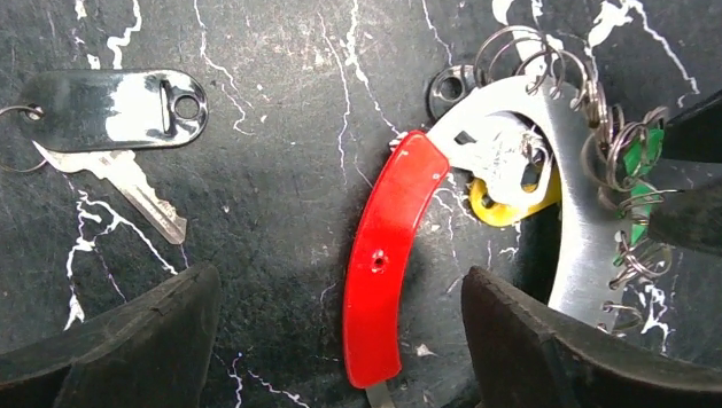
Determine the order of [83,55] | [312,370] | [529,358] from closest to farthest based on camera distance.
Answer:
[529,358], [83,55], [312,370]

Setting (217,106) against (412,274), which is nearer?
(217,106)

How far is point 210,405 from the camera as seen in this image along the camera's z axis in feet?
0.503

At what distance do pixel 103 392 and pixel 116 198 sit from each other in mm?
79

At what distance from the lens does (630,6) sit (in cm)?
17.7

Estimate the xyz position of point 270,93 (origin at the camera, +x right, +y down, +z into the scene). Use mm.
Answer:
(-27, -33, 148)

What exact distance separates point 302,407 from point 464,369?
0.058 meters

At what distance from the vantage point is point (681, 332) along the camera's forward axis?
19.9 cm

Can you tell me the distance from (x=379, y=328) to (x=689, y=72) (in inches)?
5.83

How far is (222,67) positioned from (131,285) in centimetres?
7.0

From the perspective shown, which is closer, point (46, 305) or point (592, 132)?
point (46, 305)

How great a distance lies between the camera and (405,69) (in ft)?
0.519

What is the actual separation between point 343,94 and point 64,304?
10.3 cm

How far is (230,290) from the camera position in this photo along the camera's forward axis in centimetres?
15.1

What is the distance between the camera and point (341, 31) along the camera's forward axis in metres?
0.152

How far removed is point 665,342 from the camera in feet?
0.648

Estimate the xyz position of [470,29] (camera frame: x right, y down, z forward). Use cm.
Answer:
(3.5, -5.6, 16.2)

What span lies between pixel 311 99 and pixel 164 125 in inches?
1.71

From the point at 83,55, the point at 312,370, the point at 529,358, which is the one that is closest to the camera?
the point at 529,358

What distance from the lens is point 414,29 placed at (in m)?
0.158

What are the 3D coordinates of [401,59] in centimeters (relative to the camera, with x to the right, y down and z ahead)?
(1.3, -4.6, 15.8)

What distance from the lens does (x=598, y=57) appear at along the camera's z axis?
176 mm

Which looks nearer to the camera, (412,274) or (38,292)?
(38,292)
